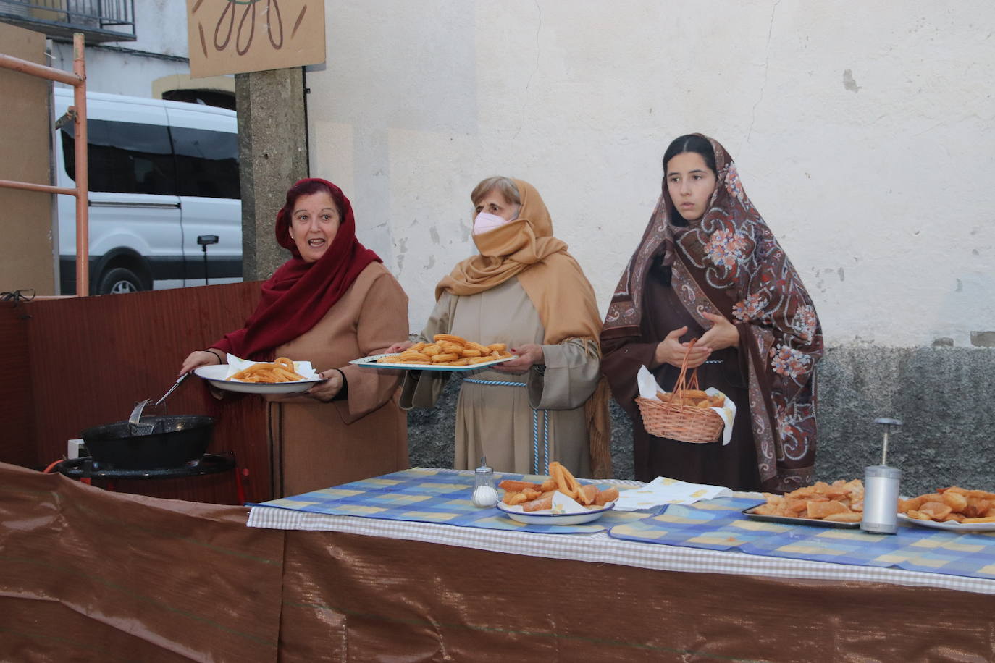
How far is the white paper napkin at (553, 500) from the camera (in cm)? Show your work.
Endpoints: (499, 506), (584, 506)
Physical size ≈ 21.7 cm
Size in pixels = 584 - 499 = 85 px
Focal length ≈ 1000 px
Depth = focal length × physical size / size in pixels = 1000 × 21.7 / 85 = 255.3 cm
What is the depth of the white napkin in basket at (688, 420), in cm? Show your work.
Endpoints: (637, 399), (733, 425)
Physical size ≈ 34.1 cm
Size in pixels = √((733 - 637)² + (425 - 399)²) = 99 px
Depth = focal length × physical size / size in pixels = 1000 × 34.1 / 99 = 344.4 cm
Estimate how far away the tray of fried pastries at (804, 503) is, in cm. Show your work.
Endpoints: (744, 510), (862, 509)
Physical size ≈ 29.9 cm
Size in pixels = √((862 - 744)² + (510 - 509)²) = 118 px
Depth = focal length × physical size / size in pixels = 1000 × 29.9 / 118 = 253.4 cm
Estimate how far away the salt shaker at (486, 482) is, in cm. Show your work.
Endpoints: (484, 456), (481, 508)
Physical size ≈ 14.1 cm
Size in pixels = √((484 - 481)² + (508 - 456)²) = 52 px
Depth = focal length × physical size / size in pixels = 1000 × 14.1 / 52 = 271.2 cm
